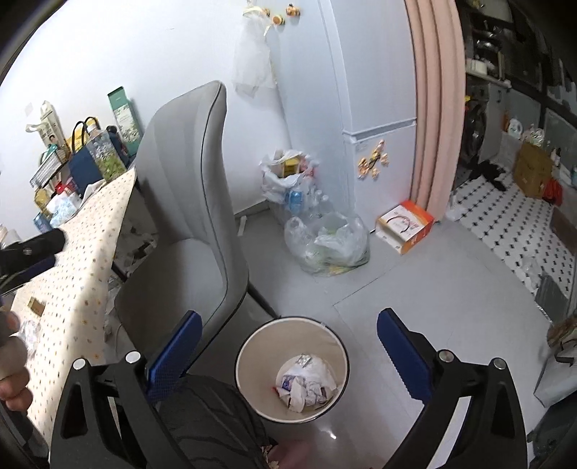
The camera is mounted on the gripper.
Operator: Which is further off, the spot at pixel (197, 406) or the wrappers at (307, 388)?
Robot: the wrappers at (307, 388)
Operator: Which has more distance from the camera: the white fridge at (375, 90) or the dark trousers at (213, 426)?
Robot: the white fridge
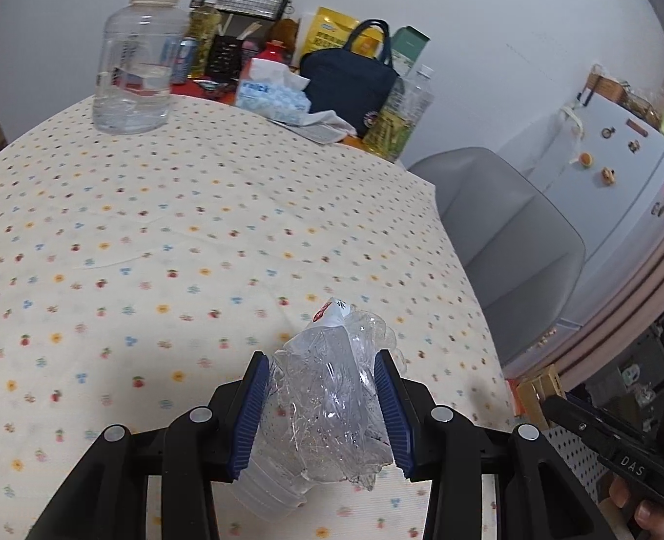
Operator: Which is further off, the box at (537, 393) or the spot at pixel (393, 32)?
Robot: the spot at pixel (393, 32)
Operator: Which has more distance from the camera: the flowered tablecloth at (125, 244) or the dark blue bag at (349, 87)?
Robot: the dark blue bag
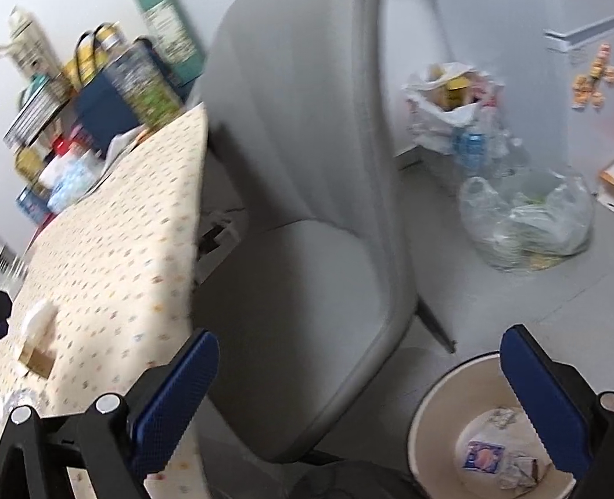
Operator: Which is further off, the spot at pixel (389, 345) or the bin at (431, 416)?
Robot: the spot at pixel (389, 345)
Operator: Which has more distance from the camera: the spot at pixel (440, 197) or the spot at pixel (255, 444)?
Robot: the spot at pixel (440, 197)
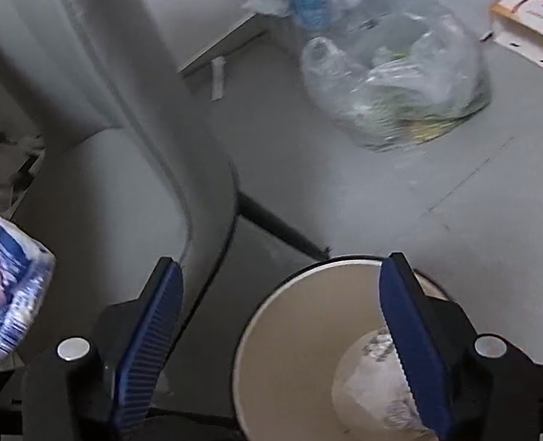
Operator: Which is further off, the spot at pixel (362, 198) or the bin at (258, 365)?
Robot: the spot at pixel (362, 198)
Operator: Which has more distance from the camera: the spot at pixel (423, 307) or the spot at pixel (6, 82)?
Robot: the spot at pixel (6, 82)
